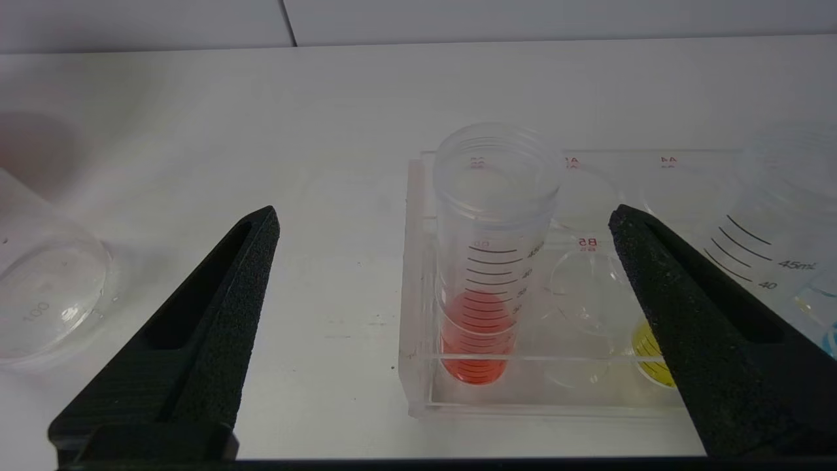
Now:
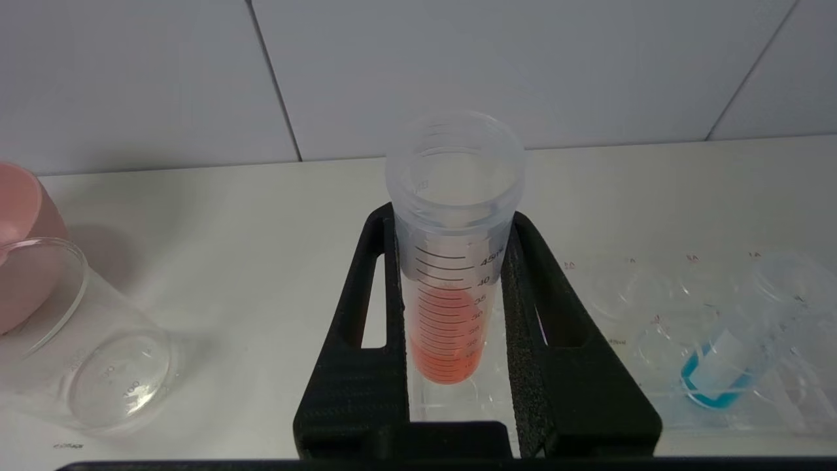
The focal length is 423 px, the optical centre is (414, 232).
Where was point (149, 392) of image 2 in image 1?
[76, 319]
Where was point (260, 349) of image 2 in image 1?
hidden
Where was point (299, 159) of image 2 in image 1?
[294, 44]
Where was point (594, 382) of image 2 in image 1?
on the gripper
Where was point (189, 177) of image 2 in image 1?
[154, 62]
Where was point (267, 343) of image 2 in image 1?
hidden
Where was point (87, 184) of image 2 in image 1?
[29, 65]
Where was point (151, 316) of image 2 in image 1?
[89, 224]
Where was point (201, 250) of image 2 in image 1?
[160, 147]
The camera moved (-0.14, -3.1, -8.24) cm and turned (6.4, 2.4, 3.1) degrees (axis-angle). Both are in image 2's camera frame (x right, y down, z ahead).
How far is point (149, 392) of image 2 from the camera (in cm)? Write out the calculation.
In image 1: (76, 319)
Lens distortion: small
Corrected for the turn = (76, 319) rotated by (-6.4, -2.4, -3.1) degrees = (41, 394)
Shift in x = 41 - 149 = -108 px
Pixels from centre = 41 - 414 = -373 px
Depth = (focal length * move right - pixels from centre * move ahead) / shift = (423 * (-0.14) - (-373) * (-8.24)) / (-108) = (-59.22 - 3073.52) / (-108) = -3132.74 / (-108) = 29.0 cm
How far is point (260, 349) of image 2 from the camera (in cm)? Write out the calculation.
In image 1: hidden, so can't triangulate
Depth by eye ≈ 30.3 cm
